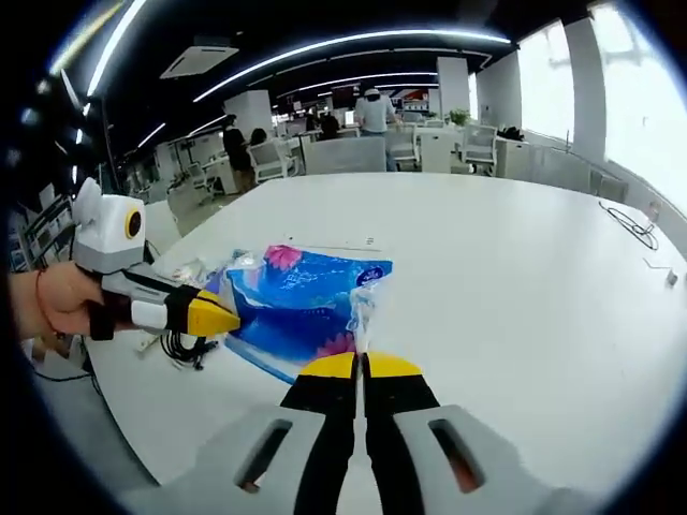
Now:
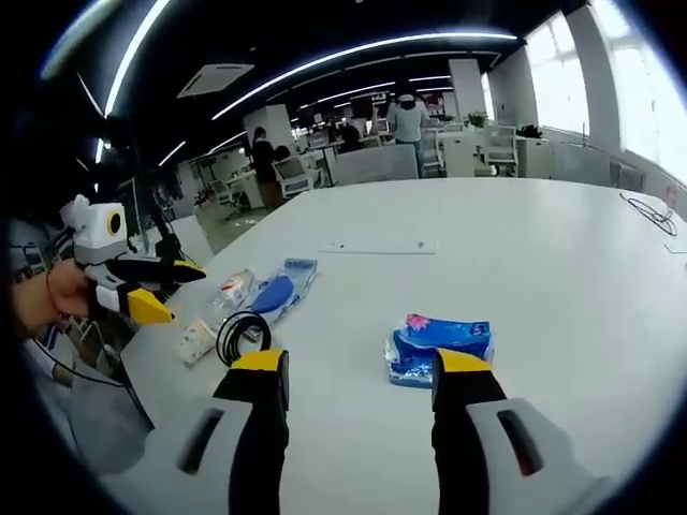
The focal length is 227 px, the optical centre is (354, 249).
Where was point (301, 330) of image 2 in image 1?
hidden
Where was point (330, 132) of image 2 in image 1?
[308, 120]
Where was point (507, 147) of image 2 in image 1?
[486, 147]
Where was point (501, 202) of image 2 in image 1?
[468, 200]
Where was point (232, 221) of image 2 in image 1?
[204, 207]
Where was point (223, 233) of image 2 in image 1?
[193, 219]
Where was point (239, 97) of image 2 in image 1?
[222, 80]
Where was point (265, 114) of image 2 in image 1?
[246, 99]
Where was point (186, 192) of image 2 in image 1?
[162, 175]
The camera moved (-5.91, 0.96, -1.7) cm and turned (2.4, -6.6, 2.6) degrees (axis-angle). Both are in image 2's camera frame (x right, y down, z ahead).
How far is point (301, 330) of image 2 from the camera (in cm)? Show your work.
Same point in image 1: hidden, so can't triangulate
Depth: about 35.9 cm
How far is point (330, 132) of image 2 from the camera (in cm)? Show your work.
Same point in image 1: (308, 120)
Lens distortion: too large to triangulate
Depth: about 331.9 cm
